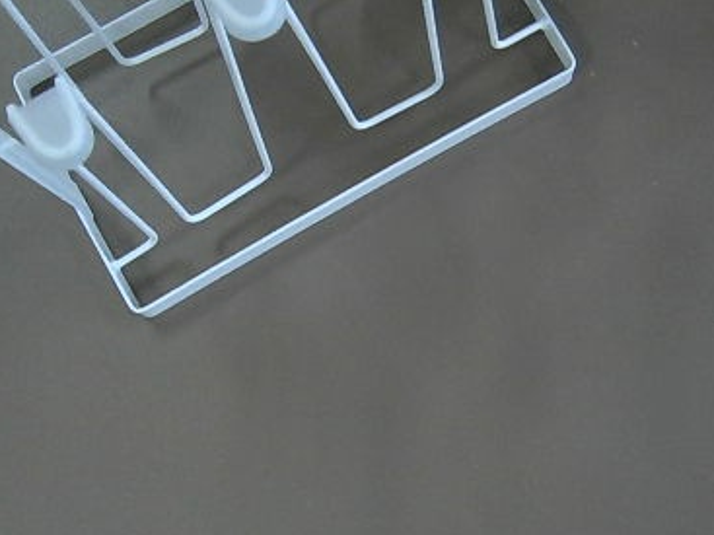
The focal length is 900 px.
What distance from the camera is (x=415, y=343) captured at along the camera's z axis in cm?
40.1

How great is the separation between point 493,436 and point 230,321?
0.129 metres

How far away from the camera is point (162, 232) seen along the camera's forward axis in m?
0.424

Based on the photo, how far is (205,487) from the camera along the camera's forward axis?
0.397 metres

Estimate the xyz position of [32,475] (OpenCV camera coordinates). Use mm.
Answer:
(-147, 94, 407)

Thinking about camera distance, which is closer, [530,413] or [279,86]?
[530,413]

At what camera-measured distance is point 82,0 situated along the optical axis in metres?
0.451

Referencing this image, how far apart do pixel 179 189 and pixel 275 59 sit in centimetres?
7.6

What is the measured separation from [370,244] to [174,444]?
12.6cm

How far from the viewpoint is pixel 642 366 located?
388 millimetres

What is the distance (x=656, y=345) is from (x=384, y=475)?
0.132 meters

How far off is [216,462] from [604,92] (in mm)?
241

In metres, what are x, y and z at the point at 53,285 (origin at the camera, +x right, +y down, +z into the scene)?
(-0.140, 0.008, 0.424)

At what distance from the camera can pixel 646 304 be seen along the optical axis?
39.3 cm

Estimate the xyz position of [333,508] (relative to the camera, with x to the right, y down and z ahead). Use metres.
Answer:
(-0.010, 0.106, 0.389)

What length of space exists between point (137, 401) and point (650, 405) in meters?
0.228

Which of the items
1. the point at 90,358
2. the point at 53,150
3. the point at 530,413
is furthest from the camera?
the point at 90,358

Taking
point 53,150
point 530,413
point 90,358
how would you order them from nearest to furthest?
1. point 53,150
2. point 530,413
3. point 90,358

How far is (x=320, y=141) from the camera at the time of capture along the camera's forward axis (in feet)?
1.392

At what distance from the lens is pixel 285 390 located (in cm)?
40.3

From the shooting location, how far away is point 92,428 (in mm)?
408

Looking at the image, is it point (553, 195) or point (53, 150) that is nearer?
point (53, 150)

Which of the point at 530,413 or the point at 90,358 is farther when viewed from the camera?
the point at 90,358
